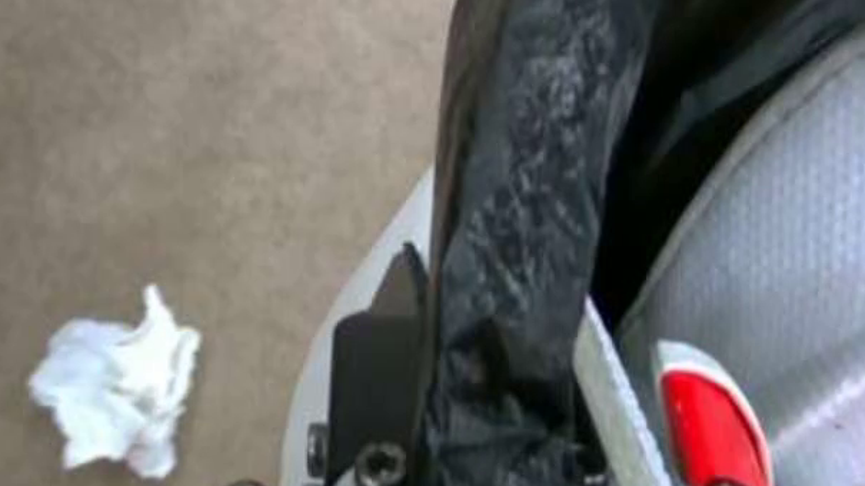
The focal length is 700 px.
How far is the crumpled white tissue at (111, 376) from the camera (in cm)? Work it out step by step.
Physical size ≈ 9.1 cm
Edges: (39, 362), (187, 392)
Apparent size = √((187 - 39)² + (392 - 362)²) = 151 px
Depth = focal length × physical size / apparent size = 700 × 9.1 / 151 = 42.2 cm
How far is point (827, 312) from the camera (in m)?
0.186
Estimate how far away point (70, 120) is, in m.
0.519
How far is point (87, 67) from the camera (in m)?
0.539
